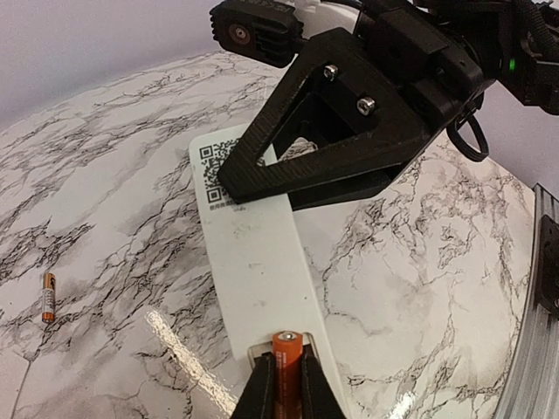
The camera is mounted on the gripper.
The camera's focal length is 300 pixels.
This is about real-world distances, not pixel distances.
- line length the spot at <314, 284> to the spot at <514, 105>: 49 centimeters
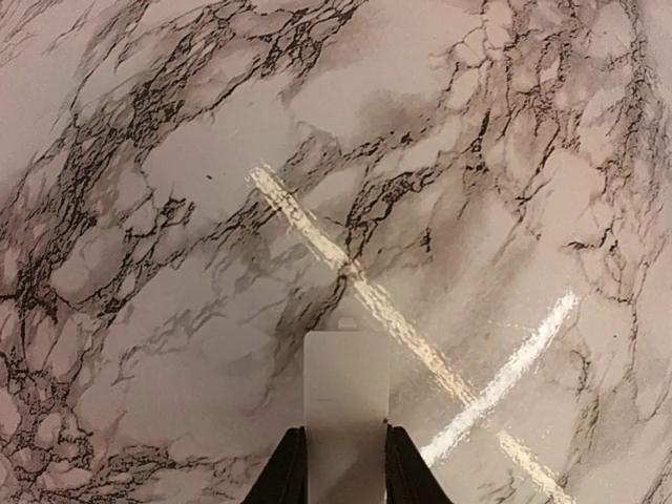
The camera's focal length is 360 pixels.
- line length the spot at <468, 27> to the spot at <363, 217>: 10 centimeters
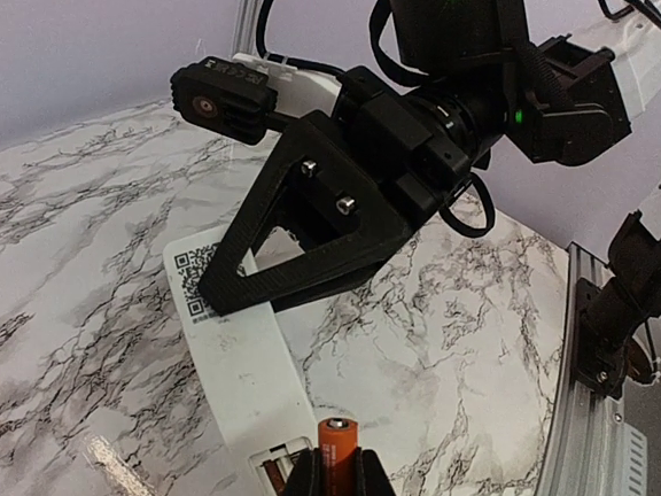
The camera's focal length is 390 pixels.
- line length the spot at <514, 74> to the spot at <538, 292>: 32 centimeters
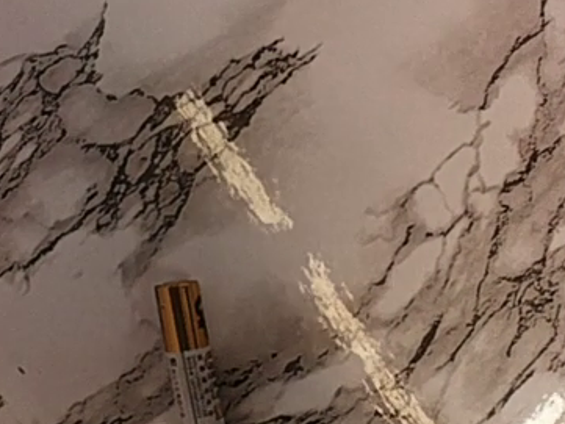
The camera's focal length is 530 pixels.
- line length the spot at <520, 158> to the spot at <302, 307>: 7 centimeters
